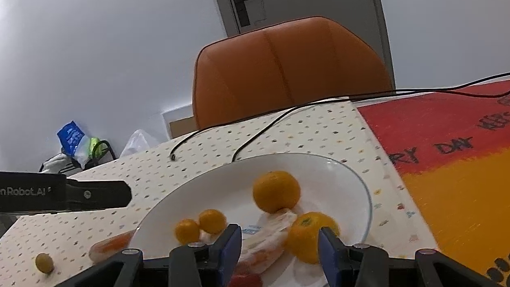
To fit around the large orange at 275,190, the fingers should spread 4.4 cm.
Between the large orange at 275,190 and the white plate at 334,190, the distance is 5.2 cm.
From the viewpoint of this photo, the white plate at 334,190 is 26.5 cm away.
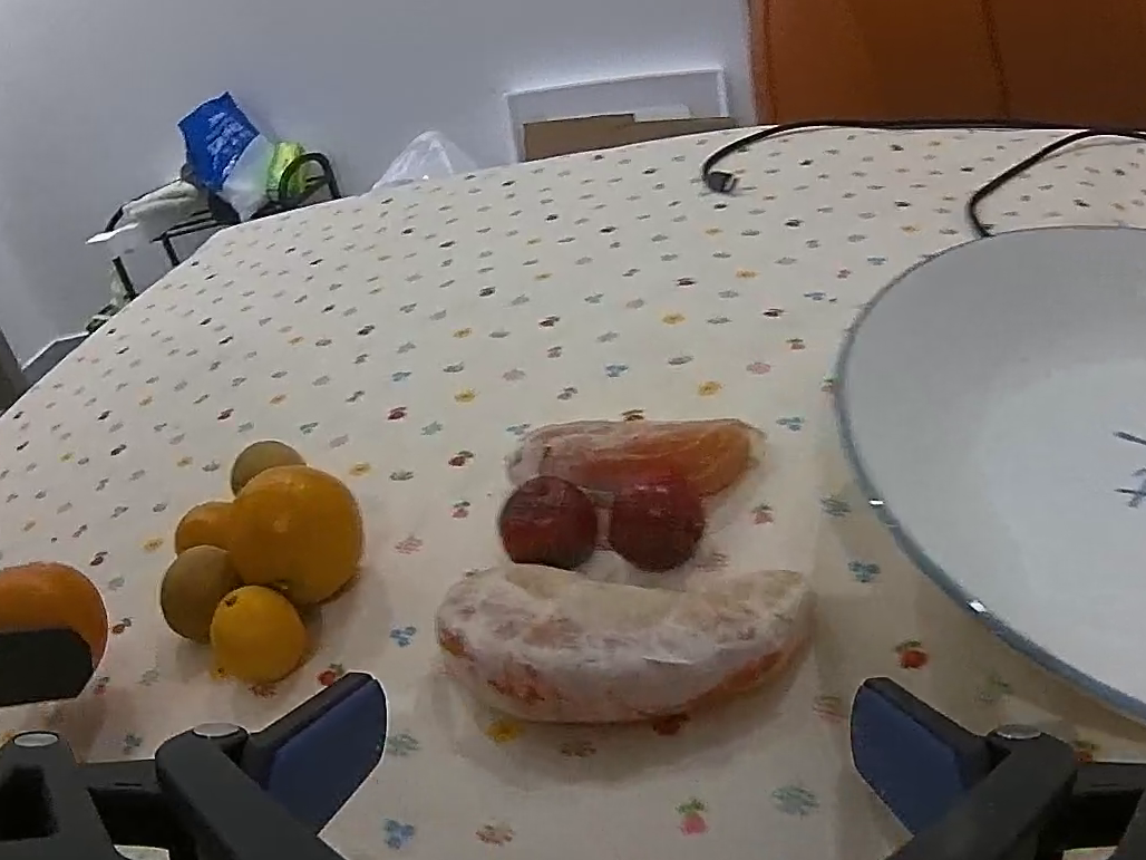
Between the peeled segment at 545,643 and the dark red small apple at 551,517, the distance is 4.7 cm.
From the viewpoint of this photo, the dark red small apple at 551,517 is 21.4 cm away.
